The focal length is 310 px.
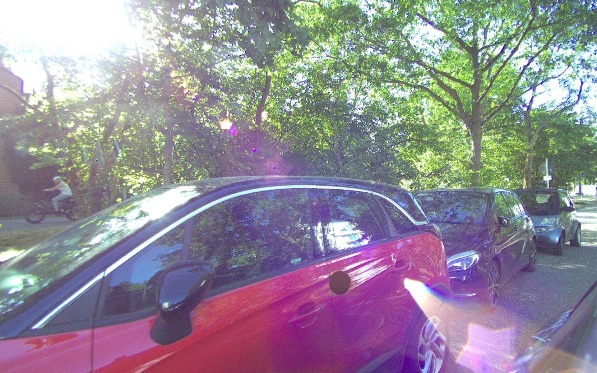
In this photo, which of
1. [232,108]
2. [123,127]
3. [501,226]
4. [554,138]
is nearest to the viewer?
[501,226]

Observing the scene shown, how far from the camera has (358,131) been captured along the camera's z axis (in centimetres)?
1032

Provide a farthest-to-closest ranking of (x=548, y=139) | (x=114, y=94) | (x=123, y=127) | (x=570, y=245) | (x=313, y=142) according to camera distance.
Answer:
(x=548, y=139) → (x=313, y=142) → (x=123, y=127) → (x=570, y=245) → (x=114, y=94)

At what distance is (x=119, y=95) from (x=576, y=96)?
91.8ft

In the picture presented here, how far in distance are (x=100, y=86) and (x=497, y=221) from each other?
17.8 ft

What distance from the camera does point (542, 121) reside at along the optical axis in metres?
24.5

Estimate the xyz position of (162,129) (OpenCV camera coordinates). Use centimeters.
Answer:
(-250, -96, 583)

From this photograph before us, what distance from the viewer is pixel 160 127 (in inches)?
227

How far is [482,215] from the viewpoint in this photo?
4419 millimetres

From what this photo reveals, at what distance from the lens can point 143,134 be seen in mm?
8410

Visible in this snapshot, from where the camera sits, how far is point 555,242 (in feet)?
23.1

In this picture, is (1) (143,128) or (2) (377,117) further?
(2) (377,117)

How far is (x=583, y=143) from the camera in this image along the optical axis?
2912cm

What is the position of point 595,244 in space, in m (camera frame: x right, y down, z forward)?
(7.88, 1.55, 8.09)

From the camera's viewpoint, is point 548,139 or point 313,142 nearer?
point 313,142

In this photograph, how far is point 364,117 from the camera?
33.5 ft

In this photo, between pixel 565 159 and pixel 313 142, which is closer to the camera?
pixel 313 142

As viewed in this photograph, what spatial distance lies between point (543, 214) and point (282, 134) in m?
7.58

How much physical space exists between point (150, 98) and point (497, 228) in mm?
5271

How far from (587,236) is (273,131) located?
10.5 meters

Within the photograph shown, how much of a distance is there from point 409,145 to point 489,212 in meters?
6.63

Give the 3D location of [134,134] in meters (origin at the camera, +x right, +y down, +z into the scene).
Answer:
(-4.79, -1.39, 9.25)

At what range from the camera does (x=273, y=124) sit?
32.8 feet
